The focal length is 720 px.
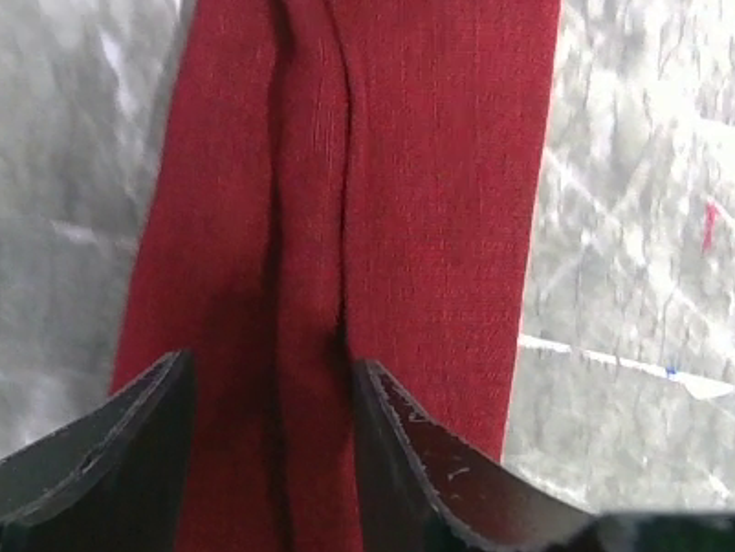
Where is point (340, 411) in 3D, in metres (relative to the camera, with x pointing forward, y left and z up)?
(0.165, 0.007, -0.031)

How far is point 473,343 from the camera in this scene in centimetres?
18.1

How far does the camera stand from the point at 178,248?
157 millimetres

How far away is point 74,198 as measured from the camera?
158 millimetres

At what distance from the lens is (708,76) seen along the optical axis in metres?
0.228

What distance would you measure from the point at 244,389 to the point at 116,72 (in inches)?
3.07

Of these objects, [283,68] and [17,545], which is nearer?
[17,545]

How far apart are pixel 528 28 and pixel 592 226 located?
6.4 cm

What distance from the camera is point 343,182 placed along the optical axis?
0.541 ft

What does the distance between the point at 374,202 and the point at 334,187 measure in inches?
0.44

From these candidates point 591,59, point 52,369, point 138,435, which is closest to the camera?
point 138,435

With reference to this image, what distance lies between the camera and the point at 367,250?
0.549ft

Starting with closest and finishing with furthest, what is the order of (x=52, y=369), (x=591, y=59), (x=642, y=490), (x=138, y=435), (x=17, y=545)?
(x=17, y=545) → (x=138, y=435) → (x=52, y=369) → (x=591, y=59) → (x=642, y=490)

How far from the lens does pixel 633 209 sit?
0.220 meters

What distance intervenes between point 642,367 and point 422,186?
4.02 inches

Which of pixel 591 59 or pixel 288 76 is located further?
pixel 591 59

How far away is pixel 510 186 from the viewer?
0.182 meters

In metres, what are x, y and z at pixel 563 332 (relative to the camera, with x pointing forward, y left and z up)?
(0.214, -0.057, -0.017)

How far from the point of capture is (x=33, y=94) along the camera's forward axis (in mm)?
153

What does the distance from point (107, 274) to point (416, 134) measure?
8.0 cm

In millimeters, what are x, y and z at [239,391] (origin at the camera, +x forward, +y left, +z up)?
(162, 30, -26)

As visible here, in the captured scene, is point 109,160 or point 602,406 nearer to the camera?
point 109,160

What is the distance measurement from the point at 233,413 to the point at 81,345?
0.039 meters
